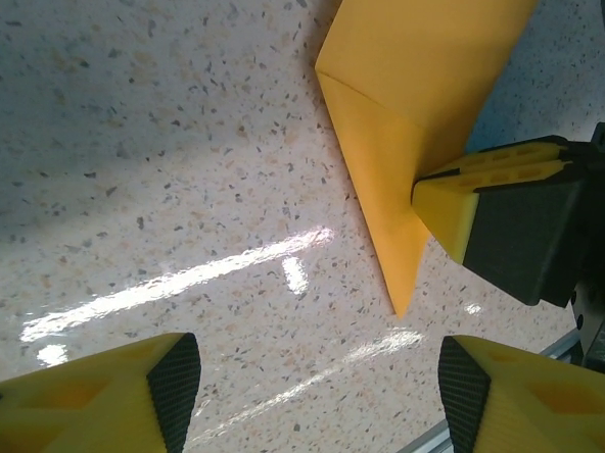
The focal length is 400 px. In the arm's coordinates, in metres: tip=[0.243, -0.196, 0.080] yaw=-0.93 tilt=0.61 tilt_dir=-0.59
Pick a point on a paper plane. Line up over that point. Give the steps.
Paper plane: at (414, 97)
Spot straight below the gripper: (215, 254)
Offset right in the picture ≈ 0.093 m
Offset up in the picture ≈ 0.056 m
Picture right, in the arm's axes = (cos(yaw), sin(yaw)) = (cos(-0.93), sin(-0.93)) = (0.598, -0.802)
Picture up, in the arm's axes = (-sin(yaw), cos(yaw)) = (0.802, 0.598)
Move = offset right * picture right + offset up * picture up = 0.093 * (0.598, -0.802) + 0.056 * (0.802, 0.598) = (0.101, -0.041) m
New position = tip + move = (0.243, -0.196) + (0.101, -0.041) = (0.344, -0.237) m
Length of the move = sqrt(0.101^2 + (-0.041)^2) = 0.109 m
Lined up before moving (within 0.02 m)? 0.109 >= 0.02, so no
